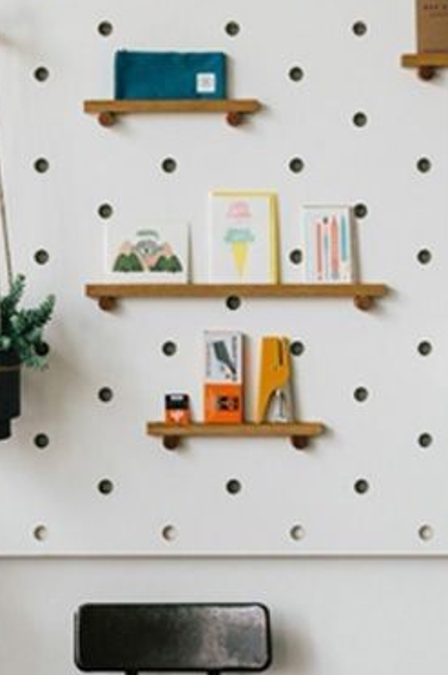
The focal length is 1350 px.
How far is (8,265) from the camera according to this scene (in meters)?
2.30

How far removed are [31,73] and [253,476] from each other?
0.79 m

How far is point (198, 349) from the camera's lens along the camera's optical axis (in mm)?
2330

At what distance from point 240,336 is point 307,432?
0.20 meters

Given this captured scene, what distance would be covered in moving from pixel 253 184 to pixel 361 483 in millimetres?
551

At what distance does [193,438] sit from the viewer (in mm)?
2340

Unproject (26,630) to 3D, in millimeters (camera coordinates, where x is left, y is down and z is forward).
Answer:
(346, 513, 2361)

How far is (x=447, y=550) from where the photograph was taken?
92.7 inches

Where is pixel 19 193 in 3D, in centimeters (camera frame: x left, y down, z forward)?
(35, -25, 232)

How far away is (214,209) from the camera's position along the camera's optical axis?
2.32 metres

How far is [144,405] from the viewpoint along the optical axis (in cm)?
233

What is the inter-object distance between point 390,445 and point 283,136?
56 cm

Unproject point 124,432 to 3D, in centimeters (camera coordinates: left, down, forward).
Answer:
(17, 16, 233)

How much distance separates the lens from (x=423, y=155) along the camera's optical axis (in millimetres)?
2342

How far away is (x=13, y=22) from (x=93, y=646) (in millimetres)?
1078

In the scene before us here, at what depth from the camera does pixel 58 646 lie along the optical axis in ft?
7.76

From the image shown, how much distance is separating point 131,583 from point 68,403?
33 cm

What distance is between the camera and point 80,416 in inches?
91.8
